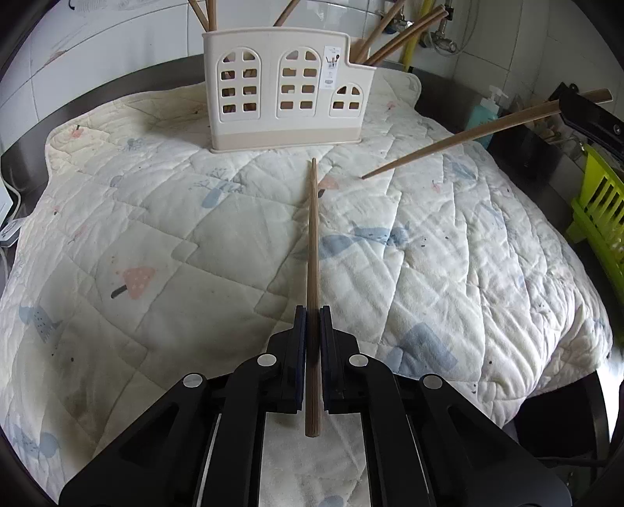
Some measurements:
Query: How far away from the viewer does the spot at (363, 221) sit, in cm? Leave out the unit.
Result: 18.9
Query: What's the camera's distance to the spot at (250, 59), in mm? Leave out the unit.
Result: 171
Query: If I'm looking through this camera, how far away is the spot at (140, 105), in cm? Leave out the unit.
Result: 25.2
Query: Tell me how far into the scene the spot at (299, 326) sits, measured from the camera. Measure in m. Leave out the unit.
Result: 0.103
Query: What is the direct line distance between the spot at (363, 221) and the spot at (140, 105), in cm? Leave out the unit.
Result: 38.2
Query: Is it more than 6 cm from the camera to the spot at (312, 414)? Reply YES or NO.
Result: YES.
